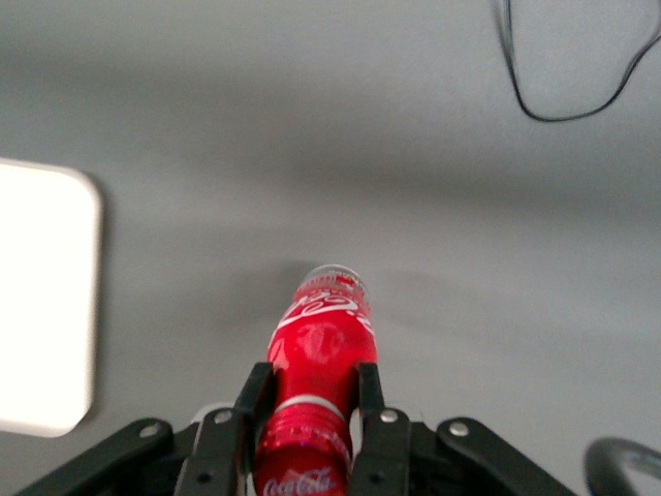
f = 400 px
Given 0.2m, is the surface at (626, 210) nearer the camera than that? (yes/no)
no
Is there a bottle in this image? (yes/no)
yes
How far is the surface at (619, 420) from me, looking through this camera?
I'd estimate 0.394m.
